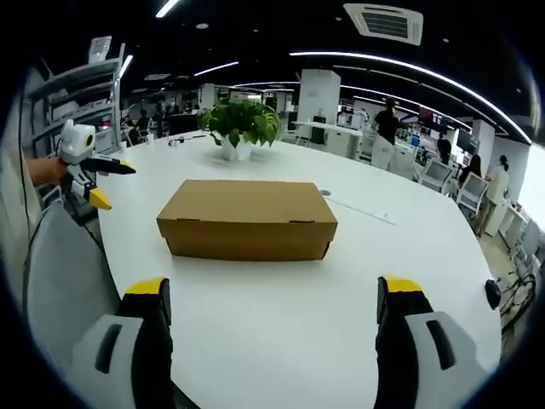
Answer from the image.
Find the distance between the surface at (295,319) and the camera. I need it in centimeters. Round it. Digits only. 21
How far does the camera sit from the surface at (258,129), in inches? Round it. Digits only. 27
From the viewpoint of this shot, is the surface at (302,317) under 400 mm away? yes
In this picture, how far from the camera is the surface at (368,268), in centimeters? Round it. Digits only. 30
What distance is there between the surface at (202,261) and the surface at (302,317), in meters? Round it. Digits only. 0.20
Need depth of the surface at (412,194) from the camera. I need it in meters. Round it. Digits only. 0.63
